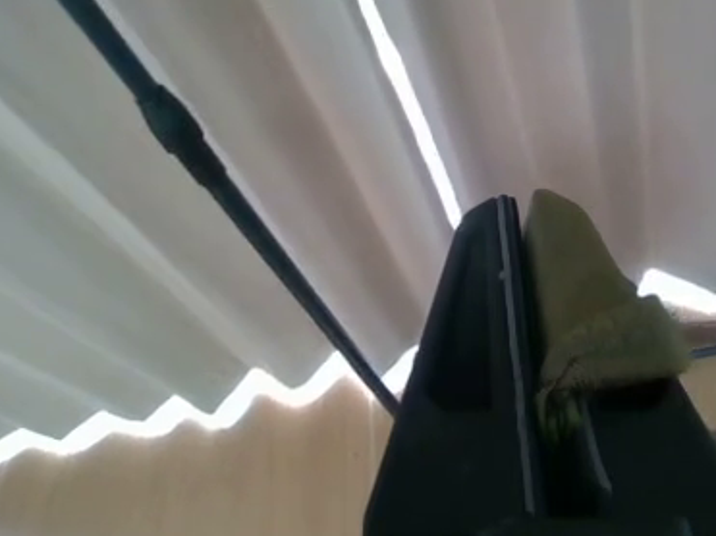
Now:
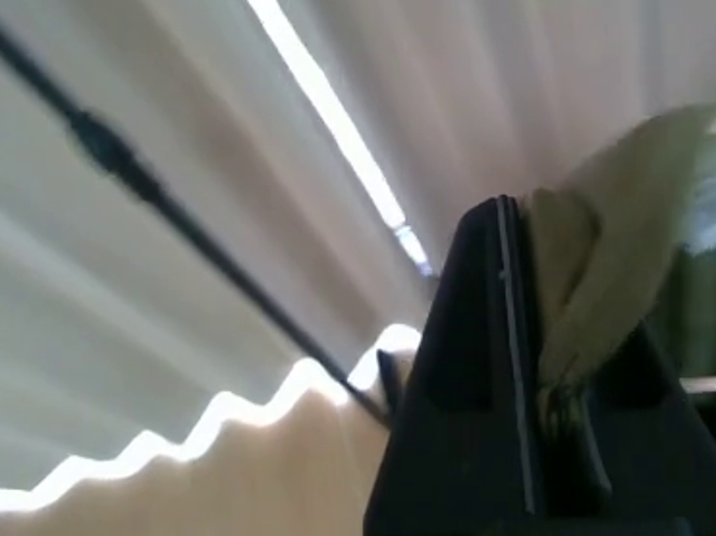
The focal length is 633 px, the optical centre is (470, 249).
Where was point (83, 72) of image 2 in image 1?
[166, 38]
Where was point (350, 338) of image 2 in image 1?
[393, 337]
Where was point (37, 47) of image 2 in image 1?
[123, 7]
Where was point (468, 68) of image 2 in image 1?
[561, 83]
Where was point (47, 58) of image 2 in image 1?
[131, 20]
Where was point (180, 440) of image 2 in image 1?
[210, 409]
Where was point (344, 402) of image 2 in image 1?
[376, 399]
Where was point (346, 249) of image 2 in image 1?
[403, 249]
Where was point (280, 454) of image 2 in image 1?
[307, 437]
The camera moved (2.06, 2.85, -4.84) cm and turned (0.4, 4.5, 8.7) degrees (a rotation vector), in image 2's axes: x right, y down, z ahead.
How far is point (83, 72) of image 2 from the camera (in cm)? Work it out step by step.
Match in image 1: (166, 38)
Lens distortion: small
Without the rotation = (166, 38) rotated by (-0.4, -4.5, -8.7) degrees = (73, 88)
Disparity in y = 88 - 72 = 16 px
Pixels from centre = 88 - 249 = -161 px
Depth = (focal length * move down - pixels from centre * move ahead) / disparity = (633 * 2.85 - (-161) * (-4.84)) / 16 = (1804.05 - 779.24) / 16 = 1024.81 / 16 = 64.1 cm
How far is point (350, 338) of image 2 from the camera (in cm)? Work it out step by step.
Match in image 1: (393, 337)
Lens distortion: small
Without the rotation = (393, 337) rotated by (-0.4, -4.5, -8.7) degrees = (357, 357)
Disparity in y = 357 - 338 = 19 px
Pixels from centre = 357 - 249 = 108 px
Depth = (focal length * move down - pixels from centre * move ahead) / disparity = (633 * 2.85 - 108 * (-4.84)) / 19 = (1804.05 - (-522.72)) / 19 = 2326.77 / 19 = 122.5 cm
